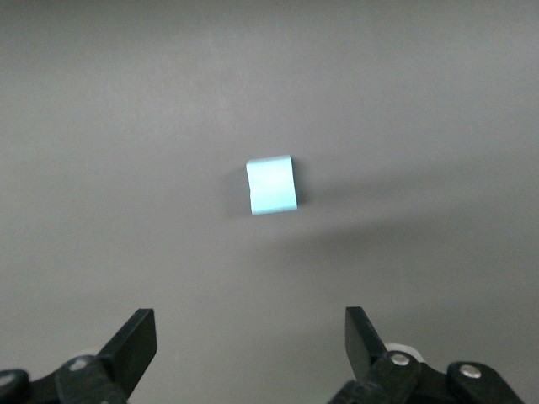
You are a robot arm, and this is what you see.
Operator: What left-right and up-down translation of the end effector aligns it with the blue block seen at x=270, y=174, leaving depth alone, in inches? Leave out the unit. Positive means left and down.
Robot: (+0, -3)
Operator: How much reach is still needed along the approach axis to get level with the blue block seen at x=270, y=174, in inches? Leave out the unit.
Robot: 10
